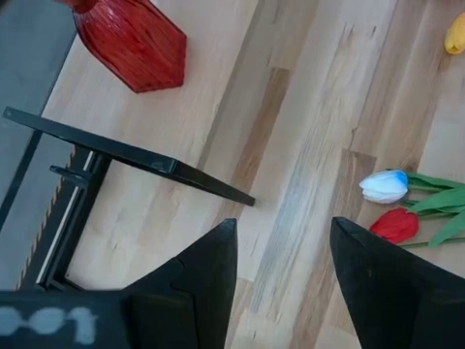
Query: Panning which way, left or right, would bring the red vase through the centre of the view before it exits?
Result: Left
Query: If someone said the camera shows the red vase on the gripper's left, would you disagree or agree?
Result: Agree
